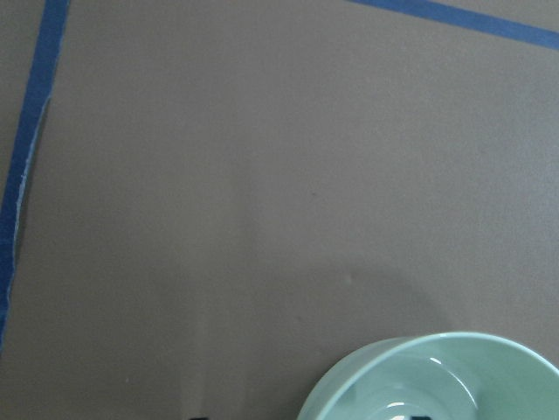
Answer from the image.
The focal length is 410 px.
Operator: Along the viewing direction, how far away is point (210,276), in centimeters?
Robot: I'd estimate 17.2 cm.
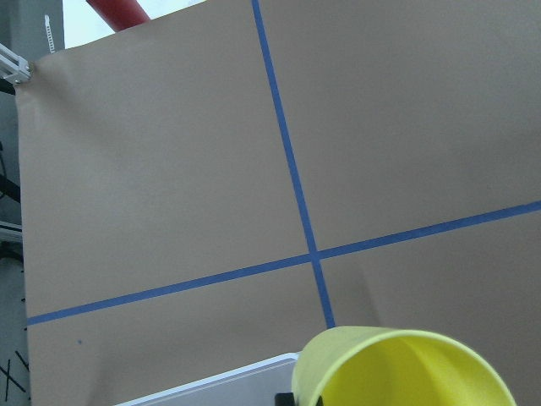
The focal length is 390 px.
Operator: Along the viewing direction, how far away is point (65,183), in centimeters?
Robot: I'd estimate 56.1 cm.
